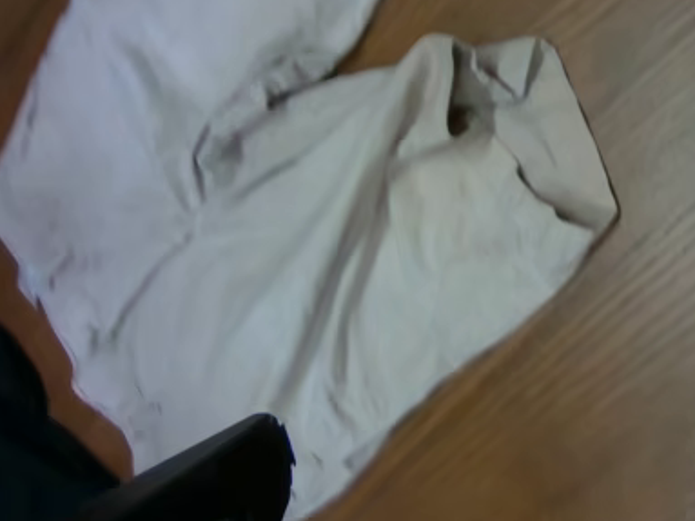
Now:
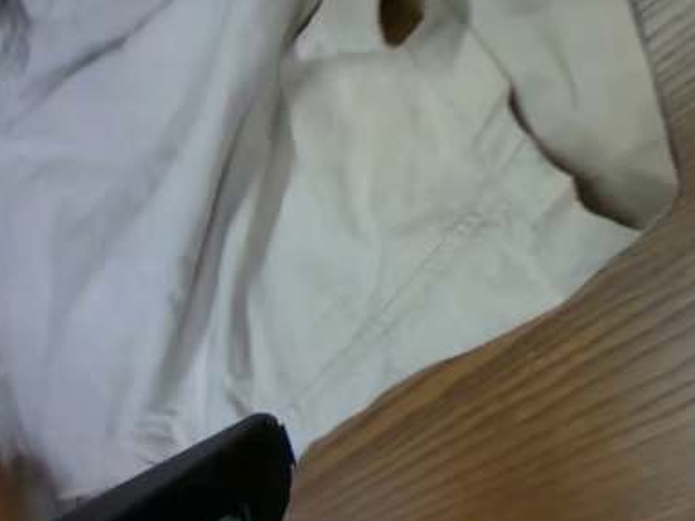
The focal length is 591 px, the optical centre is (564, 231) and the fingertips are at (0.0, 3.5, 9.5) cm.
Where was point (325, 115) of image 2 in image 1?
[409, 194]
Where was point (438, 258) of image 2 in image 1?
[475, 276]
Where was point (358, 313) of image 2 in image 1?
[421, 325]
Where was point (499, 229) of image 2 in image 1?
[513, 249]
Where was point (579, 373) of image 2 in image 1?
[570, 351]
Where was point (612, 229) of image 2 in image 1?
[578, 233]
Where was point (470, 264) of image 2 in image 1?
[496, 276]
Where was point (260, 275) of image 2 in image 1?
[358, 308]
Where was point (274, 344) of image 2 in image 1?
[363, 356]
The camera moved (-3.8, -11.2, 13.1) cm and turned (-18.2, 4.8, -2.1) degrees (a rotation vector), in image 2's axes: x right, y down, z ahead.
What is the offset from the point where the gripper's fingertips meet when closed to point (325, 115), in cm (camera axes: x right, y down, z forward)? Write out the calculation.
In image 1: (409, 194)
Lens distortion: small
Without the rotation = (409, 194) rotated by (18.2, -4.8, 2.1) degrees = (345, -17)
Disparity in y = -17 - 115 = -132 px
Pixels from centre = -17 - 231 = -248 px
Depth = (focal length · move down - pixels from centre · move ahead) / disparity = (591 · (-11.2) - (-248) · 13.1) / (-132) = (-6619.2 - (-3248.8)) / (-132) = -3370.4 / (-132) = 25.5 cm
Right of the camera = (x - centre x) · depth / focal length = (325 - 564) · 25.5 / 591 = -10.3 cm
Down from the camera = (y - centre y) · depth / focal length = (115 - 231) · 25.5 / 591 = -5.0 cm
Offset = (right, down, depth) - fingertips = (-10.3, -5.0, 25.5) - (0.0, 3.5, 9.5) = (-10.3, -8.5, 16.0) cm
Between the fingers? no
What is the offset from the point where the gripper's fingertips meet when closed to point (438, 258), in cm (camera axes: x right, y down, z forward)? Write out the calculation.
In image 1: (475, 276)
Lens distortion: small
Without the rotation = (475, 276) rotated by (18.2, -4.8, 2.1) degrees = (422, 80)
Disparity in y = 80 - 258 = -178 px
Pixels from centre = 80 - 231 = -151 px
Depth = (focal length · move down - pixels from centre · move ahead) / disparity = (591 · (-11.2) - (-151) · 13.1) / (-178) = (-6619.2 - (-1978.1)) / (-178) = -4641.1 / (-178) = 26.1 cm
Right of the camera = (x - centre x) · depth / focal length = (438 - 564) · 26.1 / 591 = -5.6 cm
Down from the camera = (y - centre y) · depth / focal length = (258 - 231) · 26.1 / 591 = 1.2 cm
Offset = (right, down, depth) - fingertips = (-5.6, 1.2, 26.1) - (0.0, 3.5, 9.5) = (-5.6, -2.3, 16.6) cm
Between the fingers? no
